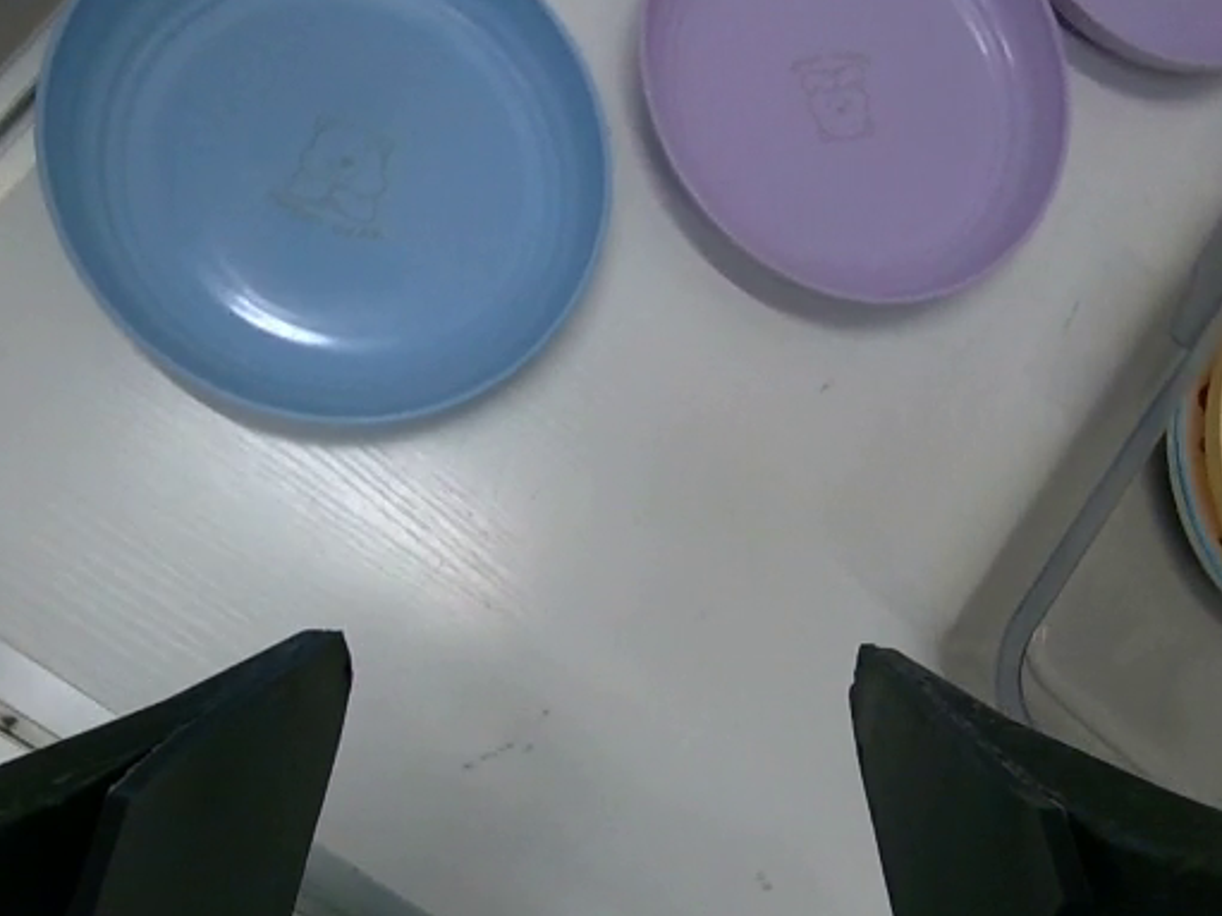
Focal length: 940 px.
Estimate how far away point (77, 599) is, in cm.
33.3
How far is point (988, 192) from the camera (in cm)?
42.0
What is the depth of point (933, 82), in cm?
41.7
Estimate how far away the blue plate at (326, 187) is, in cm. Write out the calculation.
True span: about 19.6 cm
Edges: (49, 198), (608, 198)
Span in the image = 608 - 49 = 559 px
Distance = focal length * true span / span in the image = 940 * 19.6 / 559 = 33.0 cm
